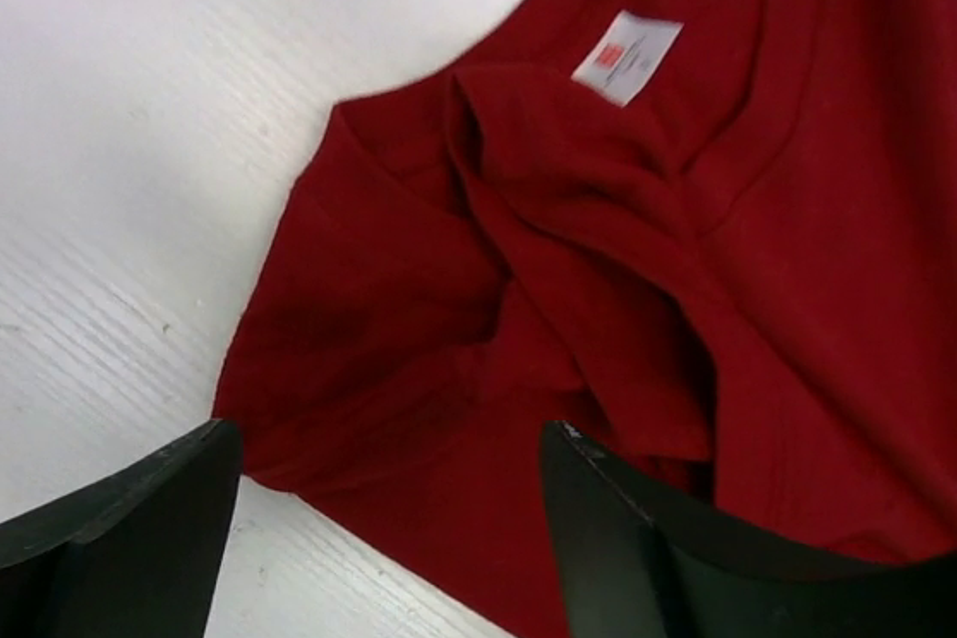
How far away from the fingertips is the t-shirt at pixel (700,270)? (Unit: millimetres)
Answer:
107mm.
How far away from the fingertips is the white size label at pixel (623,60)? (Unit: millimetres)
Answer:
128mm.
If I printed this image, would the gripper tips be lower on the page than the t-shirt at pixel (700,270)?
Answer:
Yes.
